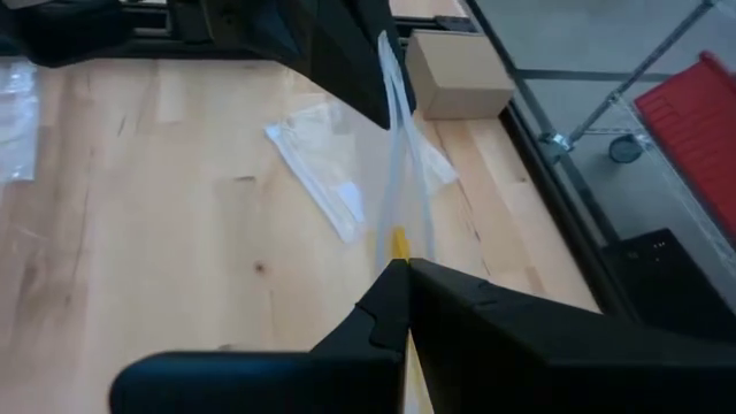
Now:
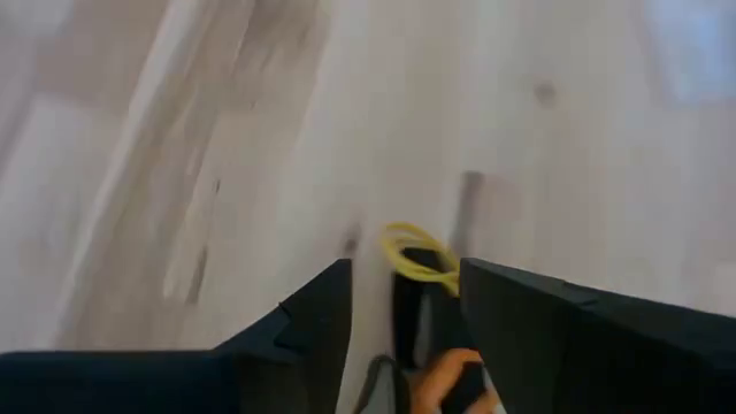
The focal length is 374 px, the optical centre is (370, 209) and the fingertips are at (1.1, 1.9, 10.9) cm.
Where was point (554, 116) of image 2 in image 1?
[273, 280]
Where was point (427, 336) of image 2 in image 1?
out of view
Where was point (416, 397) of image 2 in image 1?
out of view
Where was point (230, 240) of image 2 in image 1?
out of view
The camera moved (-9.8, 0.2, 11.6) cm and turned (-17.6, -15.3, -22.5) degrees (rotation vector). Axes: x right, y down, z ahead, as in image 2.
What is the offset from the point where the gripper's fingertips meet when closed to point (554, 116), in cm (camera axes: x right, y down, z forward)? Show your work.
In image 1: (273, 280)
Lens distortion: small
With the camera's turn undone = (273, 280) rotated by (17.6, 15.3, 22.5) degrees = (376, 144)
Disparity in x = 376 - 554 = -178 px
Pixels from centre = 376 - 370 = 6 px
Depth = (focal length * move right - pixels from centre * move ahead) / disparity = (374 * (-9.8) - 6 * 11.6) / (-178) = (-3665.2 - 69.6) / (-178) = -3734.8 / (-178) = 21.0 cm
Right of the camera = (x - centre x) * depth / focal length = (554 - 370) * 21.0 / 374 = 10.3 cm
Down from the camera = (y - centre y) * depth / focal length = (116 - 209) * 21.0 / 374 = -5.2 cm
Offset = (right, down, depth) - fingertips = (10.3, -5.2, 21.0) - (1.1, 1.9, 10.9) = (9.2, -7.1, 10.1) cm
Between the fingers? no
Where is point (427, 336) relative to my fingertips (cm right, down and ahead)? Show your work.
In image 1: out of view, so can't triangulate
Depth by eye ~ 17.3 cm
Right of the camera = (x - centre x) * depth / focal length = (427 - 370) * 17.3 / 374 = 2.6 cm
Down from the camera = (y - centre y) * depth / focal length = (336 - 209) * 17.3 / 374 = 5.9 cm
Offset = (right, down, depth) - fingertips = (2.6, 5.9, 17.3) - (1.1, 1.9, 10.9) = (1.5, 4.0, 6.4) cm
Between the fingers? no
